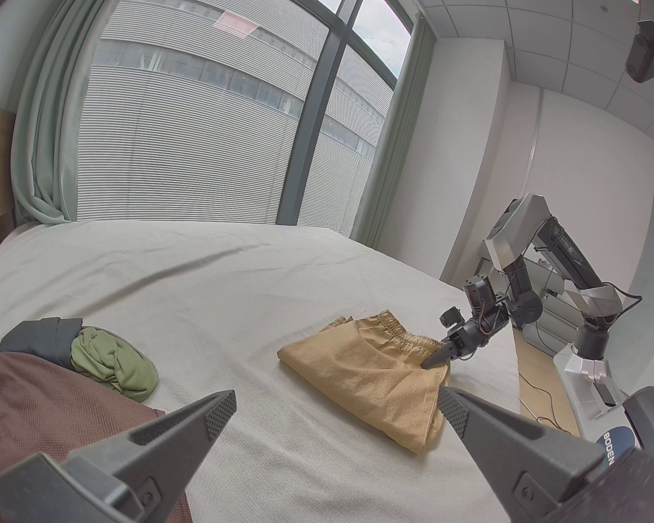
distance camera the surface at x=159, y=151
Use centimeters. The depth is 86.5cm.
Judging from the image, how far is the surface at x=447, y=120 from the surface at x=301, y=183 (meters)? About 1.628m, straight-line.
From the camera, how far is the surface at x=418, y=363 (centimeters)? Looks like 34.4cm.
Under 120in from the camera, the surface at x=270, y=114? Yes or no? Yes
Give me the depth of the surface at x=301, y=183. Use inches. About 58.9in.
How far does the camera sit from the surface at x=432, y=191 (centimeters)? Roughly 194.8cm.
